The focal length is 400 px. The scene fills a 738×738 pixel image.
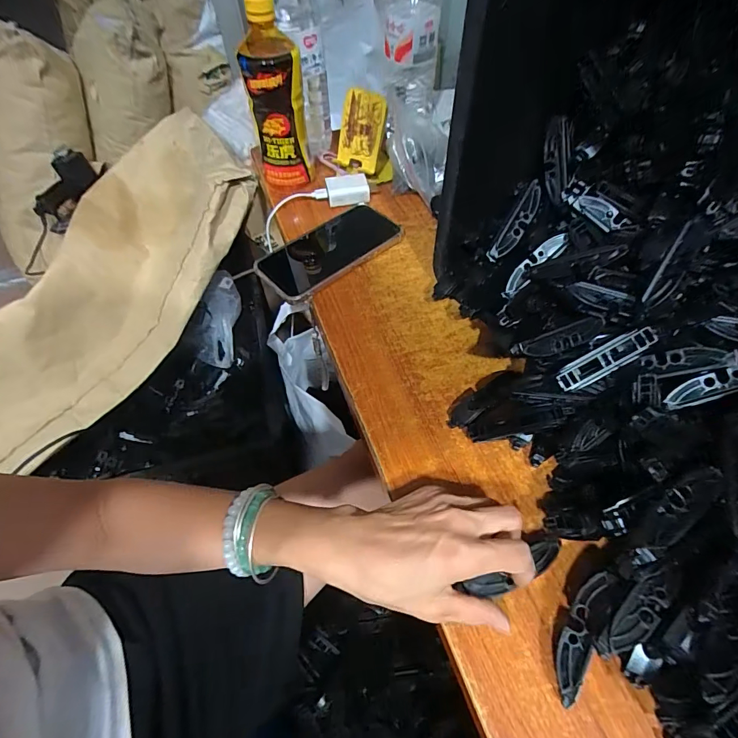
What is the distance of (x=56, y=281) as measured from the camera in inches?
26.64

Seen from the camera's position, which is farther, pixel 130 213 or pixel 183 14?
pixel 183 14

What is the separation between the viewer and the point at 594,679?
249 millimetres

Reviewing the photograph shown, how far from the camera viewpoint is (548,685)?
248 mm

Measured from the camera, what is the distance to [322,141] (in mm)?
609

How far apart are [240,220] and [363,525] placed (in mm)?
590

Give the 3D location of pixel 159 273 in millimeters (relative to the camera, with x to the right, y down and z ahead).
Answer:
(-363, -166, 710)

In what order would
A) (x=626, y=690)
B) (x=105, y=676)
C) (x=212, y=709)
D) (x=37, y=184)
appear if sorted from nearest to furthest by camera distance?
(x=626, y=690), (x=105, y=676), (x=212, y=709), (x=37, y=184)

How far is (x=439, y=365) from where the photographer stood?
38.8 centimetres

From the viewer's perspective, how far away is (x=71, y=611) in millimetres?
318

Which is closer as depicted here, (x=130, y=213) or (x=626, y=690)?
(x=626, y=690)

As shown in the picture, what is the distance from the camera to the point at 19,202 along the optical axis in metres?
1.146

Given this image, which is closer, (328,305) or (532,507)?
(532,507)

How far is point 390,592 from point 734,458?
225mm

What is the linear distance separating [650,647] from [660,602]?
1.08 inches

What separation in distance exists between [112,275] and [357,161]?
1.534ft

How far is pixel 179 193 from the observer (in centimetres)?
72.8

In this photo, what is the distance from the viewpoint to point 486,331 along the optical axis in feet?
1.316

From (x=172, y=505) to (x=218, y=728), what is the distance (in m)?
0.233

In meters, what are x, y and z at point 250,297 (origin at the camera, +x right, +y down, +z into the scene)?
(-0.257, -0.156, 0.888)

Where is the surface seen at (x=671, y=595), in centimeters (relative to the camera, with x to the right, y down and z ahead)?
(17.2, 12.9, 22.7)

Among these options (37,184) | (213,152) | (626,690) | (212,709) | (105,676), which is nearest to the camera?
(626,690)

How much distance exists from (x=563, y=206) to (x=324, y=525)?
0.350 meters
